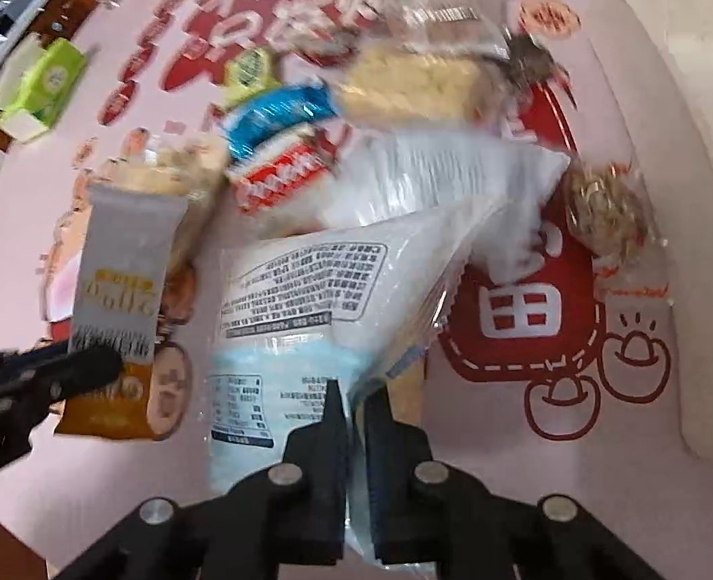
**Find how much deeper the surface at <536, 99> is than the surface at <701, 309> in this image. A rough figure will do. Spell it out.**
Ninety-seven millimetres

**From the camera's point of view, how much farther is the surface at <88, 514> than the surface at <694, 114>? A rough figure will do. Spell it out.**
One hundred fourteen millimetres

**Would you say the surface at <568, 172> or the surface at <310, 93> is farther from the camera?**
The surface at <310, 93>

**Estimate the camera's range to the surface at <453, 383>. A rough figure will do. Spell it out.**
One hundred ninety-six millimetres

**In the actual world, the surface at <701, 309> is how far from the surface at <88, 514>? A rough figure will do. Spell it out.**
Three hundred ninety-four millimetres

